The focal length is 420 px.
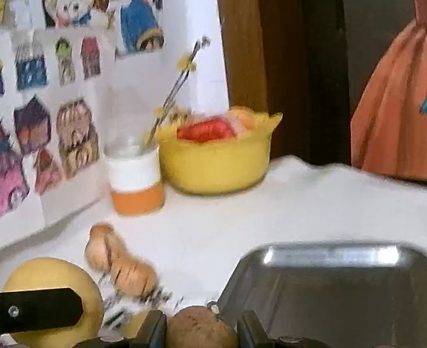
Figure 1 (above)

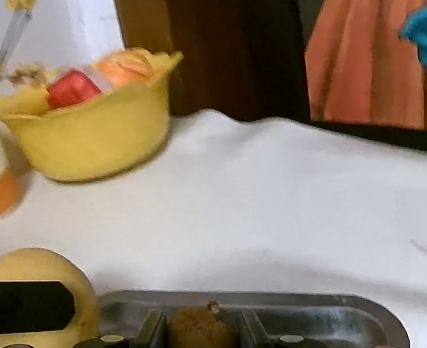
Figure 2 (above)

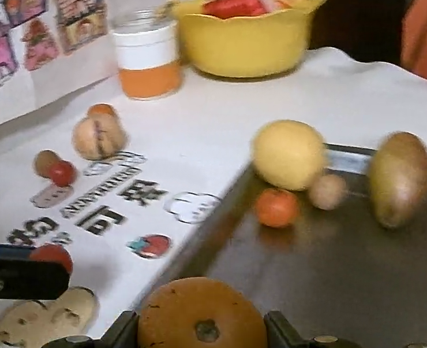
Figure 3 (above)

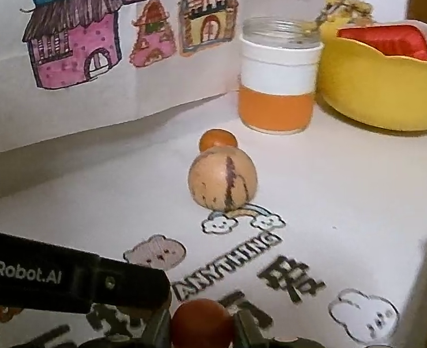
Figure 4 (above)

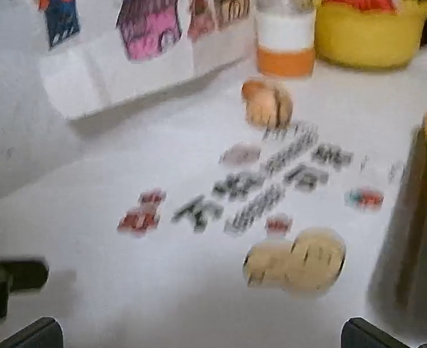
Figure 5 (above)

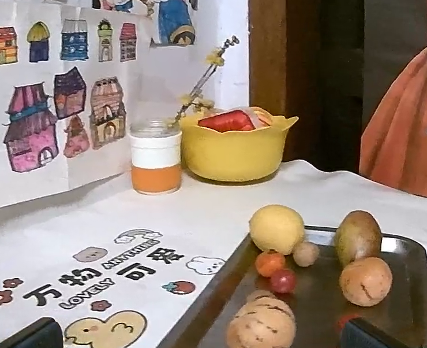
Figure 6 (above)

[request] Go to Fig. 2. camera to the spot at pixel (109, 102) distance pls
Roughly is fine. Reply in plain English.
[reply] I'd estimate 39 centimetres.
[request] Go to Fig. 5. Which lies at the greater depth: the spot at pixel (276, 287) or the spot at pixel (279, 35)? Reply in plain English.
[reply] The spot at pixel (279, 35) is the farther one.
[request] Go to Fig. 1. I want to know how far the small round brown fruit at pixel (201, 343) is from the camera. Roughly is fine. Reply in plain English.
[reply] Its depth is about 11 centimetres.
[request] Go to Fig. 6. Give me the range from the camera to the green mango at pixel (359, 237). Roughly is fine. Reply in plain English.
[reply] Depth: 41 centimetres.
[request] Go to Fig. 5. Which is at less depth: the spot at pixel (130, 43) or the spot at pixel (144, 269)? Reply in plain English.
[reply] Looks like the spot at pixel (144, 269).
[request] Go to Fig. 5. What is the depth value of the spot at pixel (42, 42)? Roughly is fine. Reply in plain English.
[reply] About 37 centimetres from the camera.
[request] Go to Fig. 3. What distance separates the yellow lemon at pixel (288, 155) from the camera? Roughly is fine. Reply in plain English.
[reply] Roughly 32 centimetres.
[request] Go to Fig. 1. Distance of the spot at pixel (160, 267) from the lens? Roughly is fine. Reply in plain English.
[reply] Around 49 centimetres.
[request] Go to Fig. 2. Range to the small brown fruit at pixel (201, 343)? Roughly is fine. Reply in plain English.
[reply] Somewhere near 11 centimetres.
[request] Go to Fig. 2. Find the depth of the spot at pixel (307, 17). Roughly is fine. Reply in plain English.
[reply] Maybe 66 centimetres.
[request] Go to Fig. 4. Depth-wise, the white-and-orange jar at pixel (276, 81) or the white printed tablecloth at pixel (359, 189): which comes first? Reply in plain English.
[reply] The white printed tablecloth sits closer.
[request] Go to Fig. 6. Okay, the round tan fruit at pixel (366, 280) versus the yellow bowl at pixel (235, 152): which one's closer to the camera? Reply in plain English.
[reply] Should be the round tan fruit.
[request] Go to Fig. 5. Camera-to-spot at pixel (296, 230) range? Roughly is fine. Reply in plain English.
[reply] It's 31 centimetres away.
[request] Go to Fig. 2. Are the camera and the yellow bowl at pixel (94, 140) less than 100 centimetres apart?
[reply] Yes
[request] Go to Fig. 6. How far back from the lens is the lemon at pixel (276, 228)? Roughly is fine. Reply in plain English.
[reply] Its depth is about 45 centimetres.
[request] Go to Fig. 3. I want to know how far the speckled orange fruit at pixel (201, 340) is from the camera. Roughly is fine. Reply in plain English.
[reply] Close to 12 centimetres.
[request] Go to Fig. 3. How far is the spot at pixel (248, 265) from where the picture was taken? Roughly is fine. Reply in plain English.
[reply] Roughly 28 centimetres.
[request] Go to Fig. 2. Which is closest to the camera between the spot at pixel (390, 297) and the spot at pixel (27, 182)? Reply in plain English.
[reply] The spot at pixel (390, 297), by the look of it.
